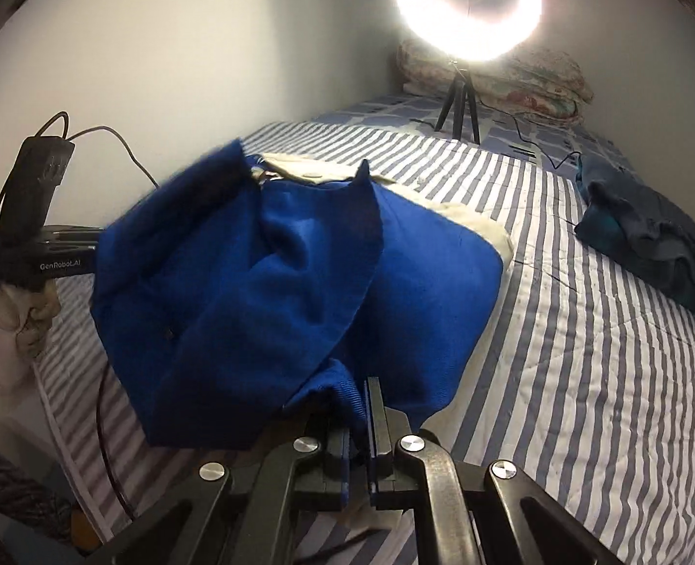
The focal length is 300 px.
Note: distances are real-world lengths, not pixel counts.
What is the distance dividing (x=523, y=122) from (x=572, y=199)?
2.006 feet

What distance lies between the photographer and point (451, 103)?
1.786 ft

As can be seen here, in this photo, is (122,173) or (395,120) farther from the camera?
(395,120)

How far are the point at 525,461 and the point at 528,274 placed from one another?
184mm

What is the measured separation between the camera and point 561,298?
0.236 metres

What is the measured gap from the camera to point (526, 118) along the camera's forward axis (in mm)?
820

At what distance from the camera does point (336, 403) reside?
0.290 ft

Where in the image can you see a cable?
[555, 167]

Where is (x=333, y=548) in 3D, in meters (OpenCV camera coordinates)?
(-0.008, 0.146, 0.116)

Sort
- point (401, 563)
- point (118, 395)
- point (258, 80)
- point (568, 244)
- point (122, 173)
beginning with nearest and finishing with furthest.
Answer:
point (401, 563) < point (118, 395) < point (568, 244) < point (122, 173) < point (258, 80)

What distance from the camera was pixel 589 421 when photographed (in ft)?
0.487

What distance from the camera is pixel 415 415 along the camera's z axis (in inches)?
4.72

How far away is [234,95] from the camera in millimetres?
529

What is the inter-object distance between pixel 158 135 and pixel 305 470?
597mm

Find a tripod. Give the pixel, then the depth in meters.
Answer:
[460, 96], 0.481 meters

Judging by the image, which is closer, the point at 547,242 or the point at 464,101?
the point at 547,242

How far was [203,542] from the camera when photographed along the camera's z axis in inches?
1.46

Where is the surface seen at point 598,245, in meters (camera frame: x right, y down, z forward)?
(0.323, -0.058, 0.284)

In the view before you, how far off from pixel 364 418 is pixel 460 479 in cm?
3.6
